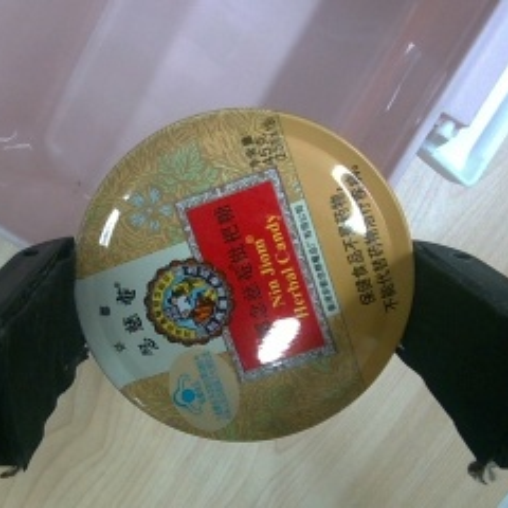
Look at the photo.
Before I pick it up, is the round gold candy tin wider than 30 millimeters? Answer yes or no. yes
